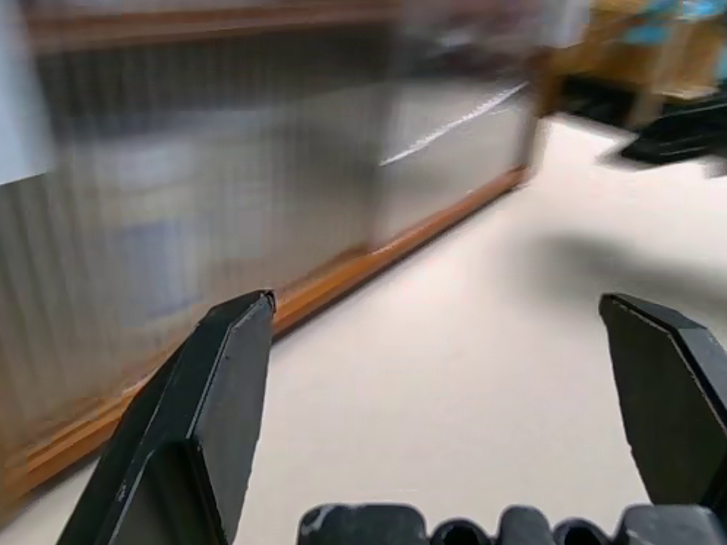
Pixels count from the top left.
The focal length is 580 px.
Q: quick q: the surface at column 373, row 235 under 70 centimetres from the cam?
A: Yes.
Q: What's the distance from my viewpoint to the surface at column 25, row 287? I need it in cm. Digits only.
A: 19.9
Q: What's the depth to the surface at column 111, row 332? I need it in cm. Digits only.
A: 23.2
